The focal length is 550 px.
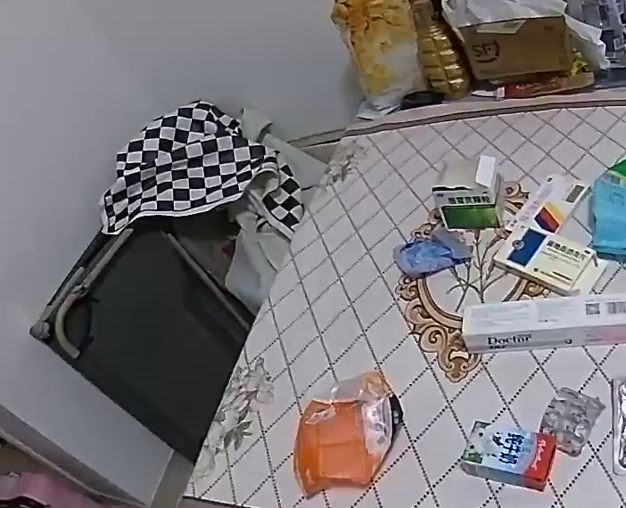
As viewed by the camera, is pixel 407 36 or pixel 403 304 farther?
pixel 407 36

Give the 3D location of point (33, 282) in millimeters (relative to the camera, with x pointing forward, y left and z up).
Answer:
(1227, 681, -33)

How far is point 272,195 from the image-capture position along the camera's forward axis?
139.3 centimetres

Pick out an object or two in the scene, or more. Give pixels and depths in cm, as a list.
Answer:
- cardboard box [515,39]: 92.4 cm
- long white box [551,324]: 56.6 cm

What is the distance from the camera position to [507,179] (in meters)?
0.821

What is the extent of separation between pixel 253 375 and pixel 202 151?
85.8 cm

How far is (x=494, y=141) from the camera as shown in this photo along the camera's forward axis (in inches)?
35.88

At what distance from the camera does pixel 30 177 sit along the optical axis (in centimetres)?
124.3

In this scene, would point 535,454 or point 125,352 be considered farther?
point 125,352

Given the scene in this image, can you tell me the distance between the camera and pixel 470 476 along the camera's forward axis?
0.505m

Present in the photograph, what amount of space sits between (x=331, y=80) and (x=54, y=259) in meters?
0.825

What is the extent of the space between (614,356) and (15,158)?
51.49 inches

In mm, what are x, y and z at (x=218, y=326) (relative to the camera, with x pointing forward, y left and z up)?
(1522, 267, -199)

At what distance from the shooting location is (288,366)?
2.384 ft

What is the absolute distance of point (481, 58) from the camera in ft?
3.242

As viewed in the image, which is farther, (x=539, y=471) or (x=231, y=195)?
(x=231, y=195)

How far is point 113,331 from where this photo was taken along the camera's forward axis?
1291 millimetres

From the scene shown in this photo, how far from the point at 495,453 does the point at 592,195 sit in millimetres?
389
